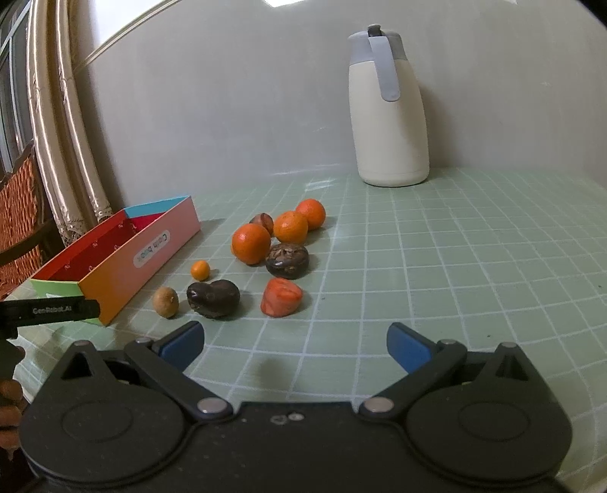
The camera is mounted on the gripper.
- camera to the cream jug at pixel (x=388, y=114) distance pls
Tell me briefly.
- 370 millimetres.
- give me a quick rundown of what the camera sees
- A table with a pale green grid-pattern surface holds a loose group of orange, brown and dark fruit-like items, with a colorful open box to the left. A tall cream jug with a grey handle stands at the back against a plain wall. Curtains and part of a woven chair show on the left, and the black gripper is in the foreground.
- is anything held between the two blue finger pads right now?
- No, nothing there.
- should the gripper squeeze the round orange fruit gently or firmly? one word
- Gently
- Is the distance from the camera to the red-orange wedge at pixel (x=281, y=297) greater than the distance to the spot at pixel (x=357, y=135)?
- No.
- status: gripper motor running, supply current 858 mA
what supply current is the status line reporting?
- 858 mA
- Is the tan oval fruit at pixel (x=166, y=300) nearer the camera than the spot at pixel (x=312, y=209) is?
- Yes.
